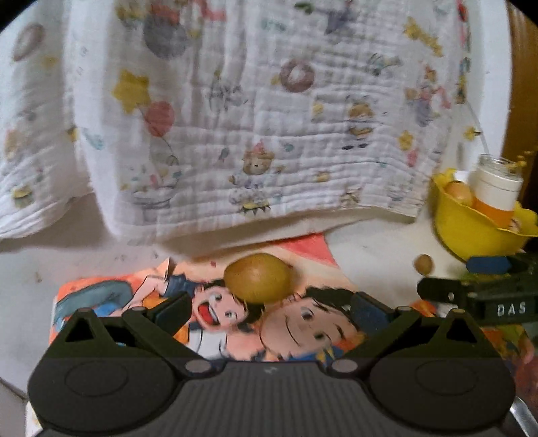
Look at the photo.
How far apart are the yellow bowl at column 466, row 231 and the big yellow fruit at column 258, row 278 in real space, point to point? My estimate is 29.5 cm.
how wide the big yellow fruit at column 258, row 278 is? It measures about 7.2 cm.
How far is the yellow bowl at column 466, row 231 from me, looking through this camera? I'd say 27.5 cm.
